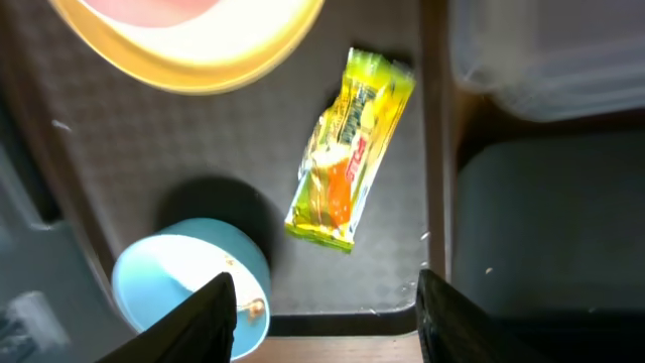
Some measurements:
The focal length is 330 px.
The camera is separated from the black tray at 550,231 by 227 mm.
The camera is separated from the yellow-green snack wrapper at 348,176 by 223 mm.
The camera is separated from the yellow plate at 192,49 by 209 mm.
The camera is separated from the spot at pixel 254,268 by 237 mm.
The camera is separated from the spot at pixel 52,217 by 264 mm.
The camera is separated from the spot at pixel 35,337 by 248 mm.
